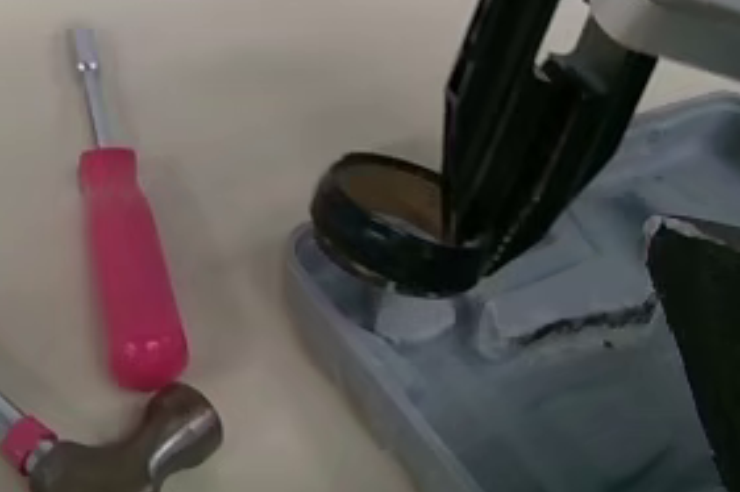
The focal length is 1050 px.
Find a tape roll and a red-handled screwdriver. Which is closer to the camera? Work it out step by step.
Tape roll: at (377, 219), depth ≈ 23.4 cm
Red-handled screwdriver: at (122, 264), depth ≈ 27.0 cm
Depths: 23.4 < 27.0
Closer: tape roll
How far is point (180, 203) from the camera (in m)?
0.313
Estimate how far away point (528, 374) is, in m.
0.273
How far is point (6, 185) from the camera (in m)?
0.313
